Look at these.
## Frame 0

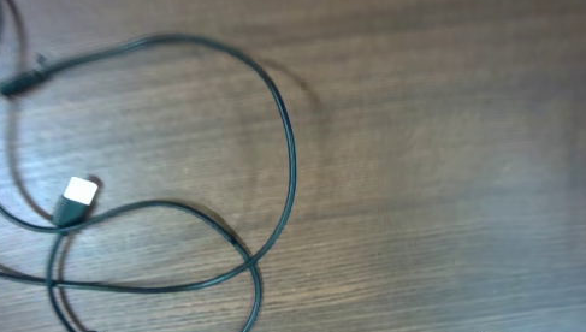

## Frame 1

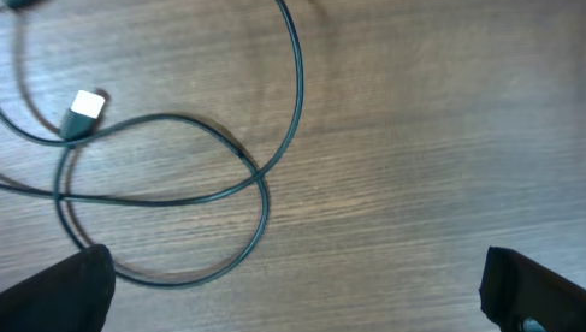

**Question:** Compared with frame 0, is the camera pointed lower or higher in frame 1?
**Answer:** lower

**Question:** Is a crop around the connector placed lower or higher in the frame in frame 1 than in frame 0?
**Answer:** higher

